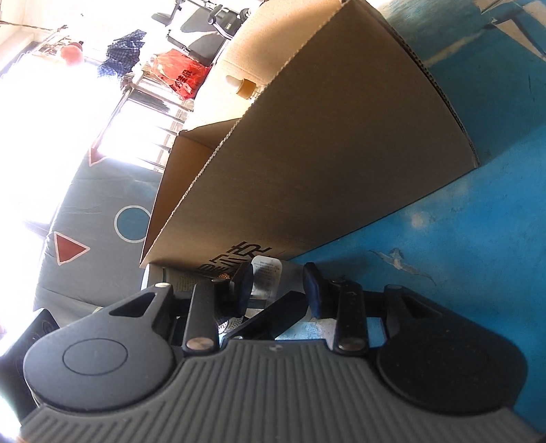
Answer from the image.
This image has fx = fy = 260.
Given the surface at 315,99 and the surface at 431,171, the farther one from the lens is the surface at 431,171.
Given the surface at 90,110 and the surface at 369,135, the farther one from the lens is the surface at 90,110.
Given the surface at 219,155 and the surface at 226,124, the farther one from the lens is the surface at 226,124.
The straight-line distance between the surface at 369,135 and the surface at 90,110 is 89 inches.
